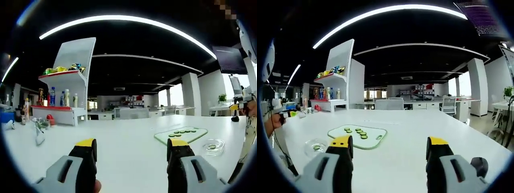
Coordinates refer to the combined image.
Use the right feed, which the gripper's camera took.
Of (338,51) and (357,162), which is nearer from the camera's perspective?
(357,162)

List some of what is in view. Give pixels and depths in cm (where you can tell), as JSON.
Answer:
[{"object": "petri dish", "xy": [316, 146]}, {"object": "white desk", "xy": [417, 132], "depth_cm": 38.1}, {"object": "cutting board", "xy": [373, 139], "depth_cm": 32.6}]

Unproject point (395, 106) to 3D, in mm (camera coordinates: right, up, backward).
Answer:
(67, -145, -1231)

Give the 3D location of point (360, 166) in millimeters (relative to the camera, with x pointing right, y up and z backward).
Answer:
(-82, -184, -157)

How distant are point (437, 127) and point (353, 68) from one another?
3344 mm

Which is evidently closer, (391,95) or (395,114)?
(395,114)

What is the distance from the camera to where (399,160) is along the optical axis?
0.193 meters

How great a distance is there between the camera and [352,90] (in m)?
2.856

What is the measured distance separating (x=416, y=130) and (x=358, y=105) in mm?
3061

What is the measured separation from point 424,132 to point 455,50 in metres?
3.754

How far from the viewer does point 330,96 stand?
0.981 meters

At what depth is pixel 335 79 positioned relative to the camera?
114.4 centimetres

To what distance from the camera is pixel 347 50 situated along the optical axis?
4.098 feet

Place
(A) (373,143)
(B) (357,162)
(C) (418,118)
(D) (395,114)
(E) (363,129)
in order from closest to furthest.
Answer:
1. (B) (357,162)
2. (A) (373,143)
3. (E) (363,129)
4. (C) (418,118)
5. (D) (395,114)

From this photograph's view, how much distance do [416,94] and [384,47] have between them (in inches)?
157.20

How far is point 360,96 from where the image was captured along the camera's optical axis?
3.345 m

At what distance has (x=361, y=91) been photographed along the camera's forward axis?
347.3 centimetres

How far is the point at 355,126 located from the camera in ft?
1.512
